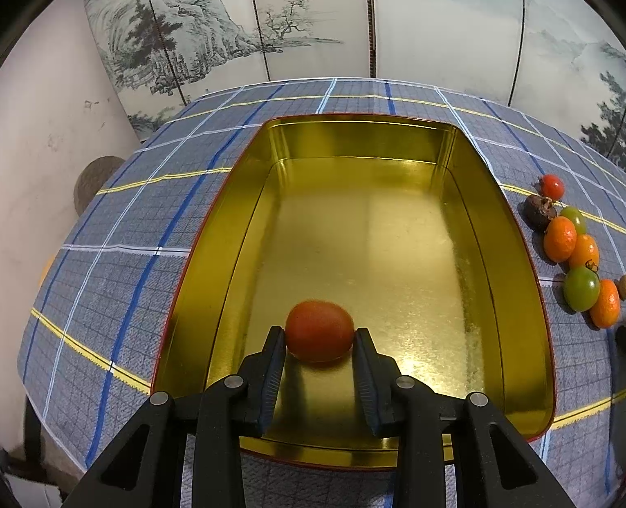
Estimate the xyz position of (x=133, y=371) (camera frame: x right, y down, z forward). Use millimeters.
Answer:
(-129, 81, 130)

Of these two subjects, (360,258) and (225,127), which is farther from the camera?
(225,127)

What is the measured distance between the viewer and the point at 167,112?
1.073 metres

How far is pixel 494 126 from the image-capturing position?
0.282 meters

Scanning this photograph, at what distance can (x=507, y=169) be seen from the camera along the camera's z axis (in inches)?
8.40

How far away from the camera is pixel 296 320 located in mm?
102

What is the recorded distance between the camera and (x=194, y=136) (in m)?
0.331

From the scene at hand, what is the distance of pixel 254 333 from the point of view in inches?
5.53

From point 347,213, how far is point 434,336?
10.8cm

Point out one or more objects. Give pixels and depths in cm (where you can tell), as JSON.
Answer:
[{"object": "white wall", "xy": [43, 115]}, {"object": "gold-lined tin", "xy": [521, 254], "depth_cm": 10.1}, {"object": "red tomato", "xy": [319, 330], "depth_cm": 9.9}]

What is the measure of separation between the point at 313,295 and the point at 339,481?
111 mm

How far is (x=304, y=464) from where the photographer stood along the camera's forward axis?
0.215ft

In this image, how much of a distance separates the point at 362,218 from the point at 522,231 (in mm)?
148

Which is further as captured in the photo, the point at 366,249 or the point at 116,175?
the point at 116,175

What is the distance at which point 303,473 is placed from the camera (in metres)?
0.092

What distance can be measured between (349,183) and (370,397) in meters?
0.174

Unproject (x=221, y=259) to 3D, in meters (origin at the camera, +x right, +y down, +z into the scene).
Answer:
(-0.057, 0.003, 0.148)

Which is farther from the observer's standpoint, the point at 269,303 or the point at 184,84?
the point at 184,84
